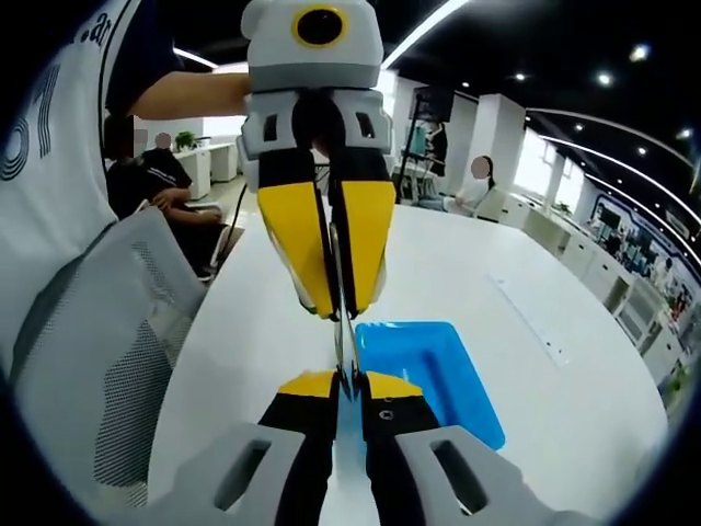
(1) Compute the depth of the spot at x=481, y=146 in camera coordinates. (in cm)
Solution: 335 cm
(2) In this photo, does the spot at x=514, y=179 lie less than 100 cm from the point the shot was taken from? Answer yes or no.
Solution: no
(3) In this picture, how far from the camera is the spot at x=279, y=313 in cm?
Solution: 31 cm
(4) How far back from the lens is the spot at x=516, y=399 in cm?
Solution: 22 cm
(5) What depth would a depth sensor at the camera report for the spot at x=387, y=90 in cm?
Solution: 336 cm
